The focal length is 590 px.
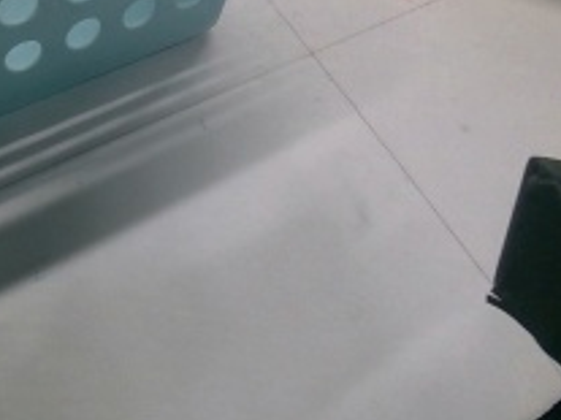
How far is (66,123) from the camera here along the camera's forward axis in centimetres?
14.5

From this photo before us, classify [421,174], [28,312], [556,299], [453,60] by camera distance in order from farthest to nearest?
[453,60] > [421,174] > [28,312] > [556,299]

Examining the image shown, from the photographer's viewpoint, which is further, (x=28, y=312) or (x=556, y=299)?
(x=28, y=312)

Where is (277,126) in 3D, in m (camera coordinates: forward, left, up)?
(0.163, 0.001, 0.023)

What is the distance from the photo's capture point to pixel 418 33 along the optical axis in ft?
0.632

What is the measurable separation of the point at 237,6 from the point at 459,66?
6.9 centimetres

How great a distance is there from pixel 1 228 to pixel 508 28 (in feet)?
0.548

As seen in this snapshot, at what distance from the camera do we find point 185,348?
0.129 metres

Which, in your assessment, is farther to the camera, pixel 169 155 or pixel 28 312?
pixel 169 155

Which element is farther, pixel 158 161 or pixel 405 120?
pixel 405 120

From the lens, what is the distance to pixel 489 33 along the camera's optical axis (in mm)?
201

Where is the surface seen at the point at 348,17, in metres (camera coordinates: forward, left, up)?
(0.188, -0.020, 0.059)

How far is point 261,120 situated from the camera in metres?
0.162

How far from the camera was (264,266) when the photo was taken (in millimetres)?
144

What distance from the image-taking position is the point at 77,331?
0.123 metres

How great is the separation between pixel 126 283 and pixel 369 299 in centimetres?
5.9

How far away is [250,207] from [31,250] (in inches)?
2.16

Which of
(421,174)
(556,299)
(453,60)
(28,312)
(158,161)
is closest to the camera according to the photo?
(556,299)

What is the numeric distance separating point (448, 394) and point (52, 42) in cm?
12.1

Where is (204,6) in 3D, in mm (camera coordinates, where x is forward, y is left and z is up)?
(156, 20, 54)

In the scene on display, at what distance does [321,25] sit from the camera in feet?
0.602

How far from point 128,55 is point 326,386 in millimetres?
97

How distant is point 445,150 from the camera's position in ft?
0.574
